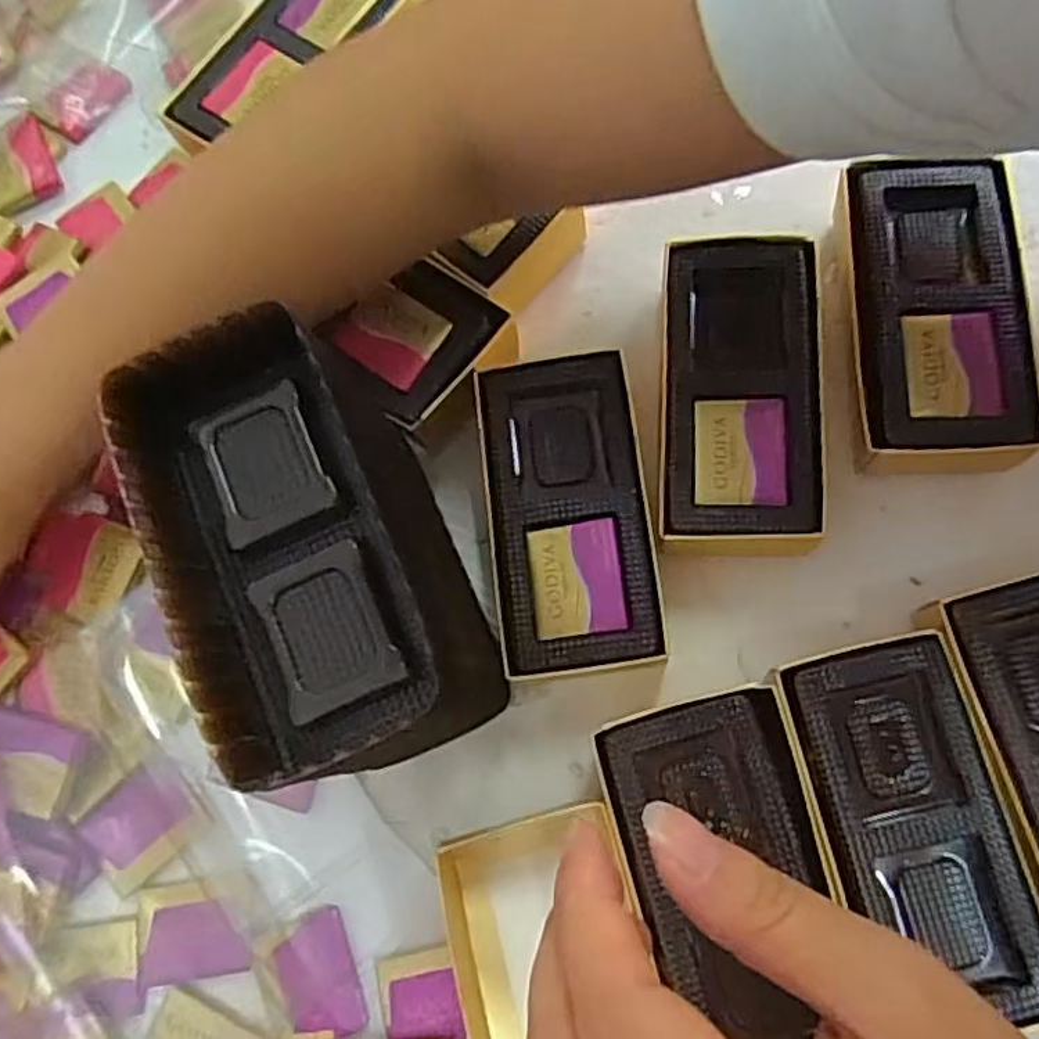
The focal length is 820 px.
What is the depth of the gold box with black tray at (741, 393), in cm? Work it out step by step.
Endpoints: (743, 237), (741, 550)
Physical span ~ 11.6 cm
Span in pixels = sqrt((743 - 741)**2 + (550 - 237)**2) = 313 px
Depth = focal length * physical span / span in pixels = 820 * 11.6 / 313 = 30.4 cm
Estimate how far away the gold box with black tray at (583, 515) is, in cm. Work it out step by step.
Endpoints: (541, 361), (589, 673)
Physical span ~ 11.5 cm
Span in pixels = sqrt((589 - 541)**2 + (673 - 361)**2) = 316 px
Depth = focal length * physical span / span in pixels = 820 * 11.5 / 316 = 29.8 cm
